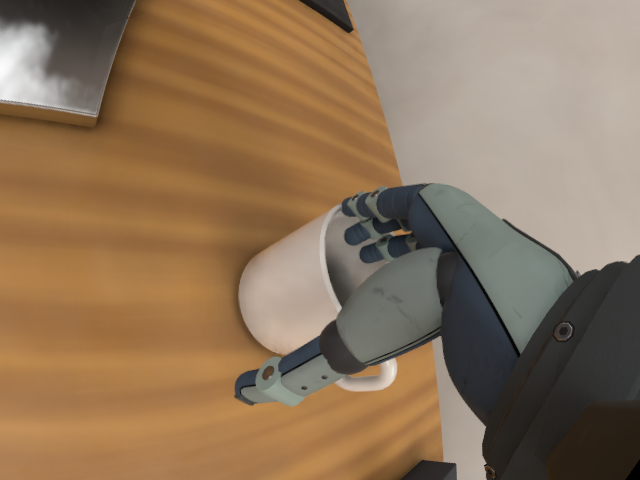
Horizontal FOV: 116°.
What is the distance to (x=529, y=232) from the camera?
579 millimetres

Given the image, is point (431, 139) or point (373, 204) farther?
point (431, 139)

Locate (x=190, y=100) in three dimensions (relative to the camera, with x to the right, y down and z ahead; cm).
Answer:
(-10.9, -11.7, 23.3)

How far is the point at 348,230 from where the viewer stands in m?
0.188

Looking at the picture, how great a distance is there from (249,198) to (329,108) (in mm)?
192

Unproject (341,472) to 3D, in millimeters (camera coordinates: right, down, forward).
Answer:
(20, 215, 238)

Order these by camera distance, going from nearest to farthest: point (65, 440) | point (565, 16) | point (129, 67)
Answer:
point (65, 440) → point (129, 67) → point (565, 16)

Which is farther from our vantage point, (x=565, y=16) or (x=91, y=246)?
(x=565, y=16)

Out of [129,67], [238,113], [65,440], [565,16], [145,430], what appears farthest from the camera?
[565,16]

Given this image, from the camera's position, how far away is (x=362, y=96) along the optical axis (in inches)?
17.76

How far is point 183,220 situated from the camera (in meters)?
0.207

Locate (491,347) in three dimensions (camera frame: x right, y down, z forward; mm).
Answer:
(34, 22, 55)

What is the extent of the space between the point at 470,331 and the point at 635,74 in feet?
2.685

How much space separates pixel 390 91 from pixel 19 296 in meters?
0.958

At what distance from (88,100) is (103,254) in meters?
0.103

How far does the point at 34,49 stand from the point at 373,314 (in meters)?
0.263

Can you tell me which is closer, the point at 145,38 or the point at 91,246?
the point at 91,246

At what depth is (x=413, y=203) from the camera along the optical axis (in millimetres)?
110

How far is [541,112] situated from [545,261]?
0.731m

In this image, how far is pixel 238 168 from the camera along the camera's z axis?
0.253 metres

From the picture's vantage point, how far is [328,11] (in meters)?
0.443

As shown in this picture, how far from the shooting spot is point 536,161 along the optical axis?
568 millimetres

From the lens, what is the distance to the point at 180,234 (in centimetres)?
20.3
